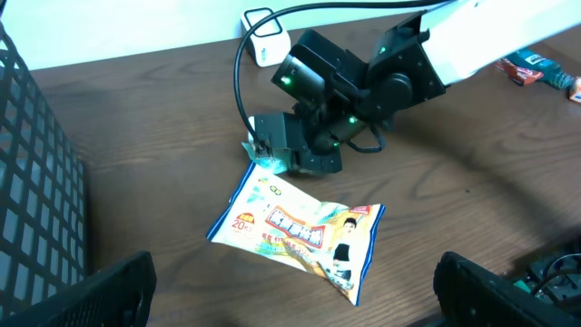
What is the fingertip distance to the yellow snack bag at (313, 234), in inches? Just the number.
12.9
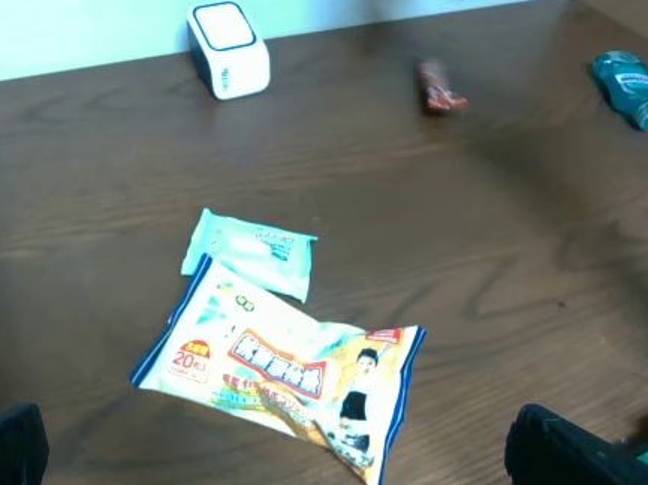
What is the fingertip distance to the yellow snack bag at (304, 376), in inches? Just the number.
12.9
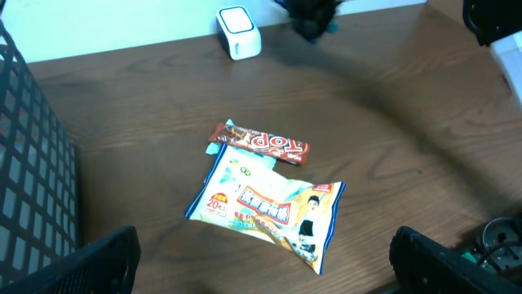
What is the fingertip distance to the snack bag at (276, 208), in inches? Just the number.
12.3
